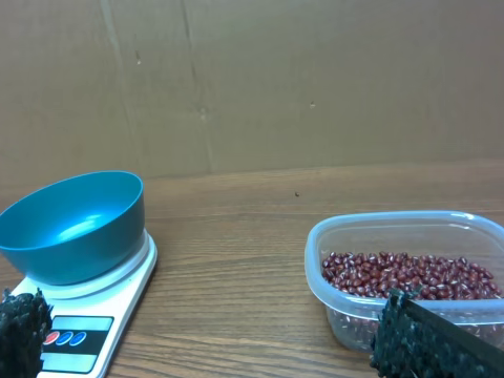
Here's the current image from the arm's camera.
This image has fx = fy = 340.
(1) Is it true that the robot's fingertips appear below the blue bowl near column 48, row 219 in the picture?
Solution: yes
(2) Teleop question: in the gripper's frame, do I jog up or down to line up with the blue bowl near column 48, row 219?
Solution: down
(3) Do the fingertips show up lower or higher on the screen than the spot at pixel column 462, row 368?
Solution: higher
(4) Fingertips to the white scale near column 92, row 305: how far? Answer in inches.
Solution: 11.5 inches
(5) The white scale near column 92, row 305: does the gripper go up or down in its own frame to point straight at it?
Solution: down
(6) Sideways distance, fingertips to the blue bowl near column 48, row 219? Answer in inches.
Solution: 8.5 inches to the left
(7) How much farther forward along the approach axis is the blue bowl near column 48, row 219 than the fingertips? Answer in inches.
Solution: 11.8 inches
